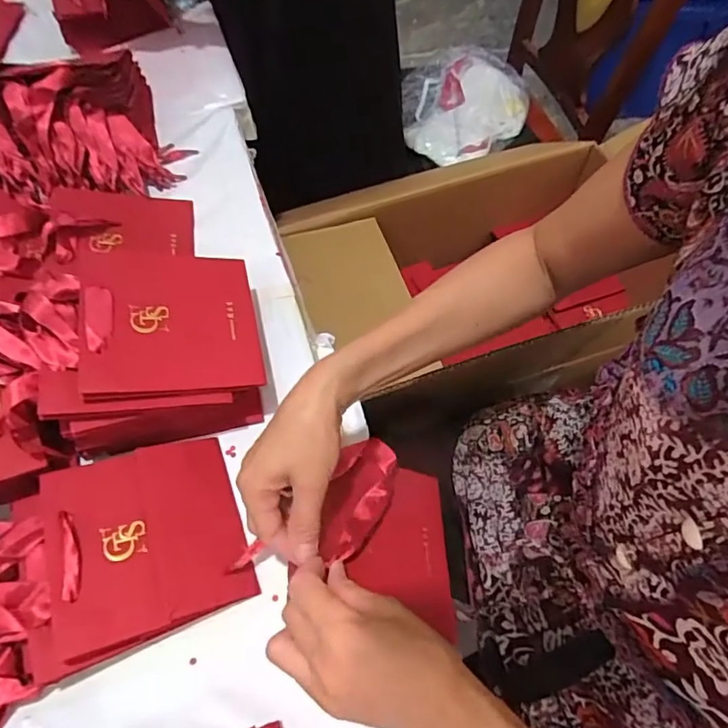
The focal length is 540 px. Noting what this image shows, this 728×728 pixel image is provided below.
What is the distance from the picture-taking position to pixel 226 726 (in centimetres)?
38.3

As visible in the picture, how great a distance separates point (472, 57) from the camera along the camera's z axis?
116.6cm

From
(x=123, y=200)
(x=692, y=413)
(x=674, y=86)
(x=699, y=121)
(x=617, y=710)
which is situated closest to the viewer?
(x=692, y=413)

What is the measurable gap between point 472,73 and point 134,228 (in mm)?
886

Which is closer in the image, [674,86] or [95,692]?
[674,86]

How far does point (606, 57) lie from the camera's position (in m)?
1.044

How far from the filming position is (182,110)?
2.288ft

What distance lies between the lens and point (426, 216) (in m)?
0.929

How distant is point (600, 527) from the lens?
314mm

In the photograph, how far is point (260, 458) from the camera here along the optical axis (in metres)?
0.367

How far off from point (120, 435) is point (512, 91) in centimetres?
105.5

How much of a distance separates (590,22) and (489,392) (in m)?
0.811

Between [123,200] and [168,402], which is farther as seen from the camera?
[123,200]

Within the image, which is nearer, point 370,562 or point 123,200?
point 370,562

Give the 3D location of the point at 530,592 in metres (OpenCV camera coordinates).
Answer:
(0.137, 0.188, 0.443)

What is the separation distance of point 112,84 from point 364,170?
1.831 feet

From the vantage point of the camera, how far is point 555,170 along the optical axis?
916 mm

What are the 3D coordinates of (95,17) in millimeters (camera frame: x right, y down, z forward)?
(-380, -490, 761)

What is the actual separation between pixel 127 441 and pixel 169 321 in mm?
111

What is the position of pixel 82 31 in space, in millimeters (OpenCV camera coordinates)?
(-406, -480, 775)

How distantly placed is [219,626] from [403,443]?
35.0 cm

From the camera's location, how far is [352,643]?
0.977ft

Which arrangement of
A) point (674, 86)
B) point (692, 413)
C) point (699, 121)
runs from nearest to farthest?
point (692, 413) < point (699, 121) < point (674, 86)
